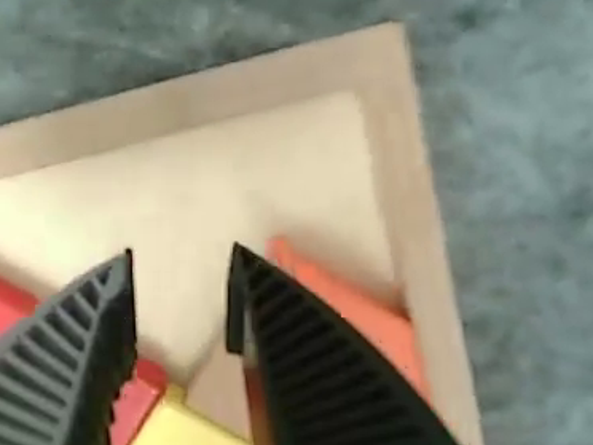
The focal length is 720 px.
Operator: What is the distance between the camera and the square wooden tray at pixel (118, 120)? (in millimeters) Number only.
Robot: 146
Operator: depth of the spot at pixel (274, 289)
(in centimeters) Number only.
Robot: 11.7
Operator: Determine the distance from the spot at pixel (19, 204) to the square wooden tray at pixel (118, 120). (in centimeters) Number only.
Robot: 2.9
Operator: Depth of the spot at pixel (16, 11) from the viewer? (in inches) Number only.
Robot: 5.6
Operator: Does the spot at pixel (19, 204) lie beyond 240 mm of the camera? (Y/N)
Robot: N
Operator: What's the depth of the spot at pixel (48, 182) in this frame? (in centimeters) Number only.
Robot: 14.9
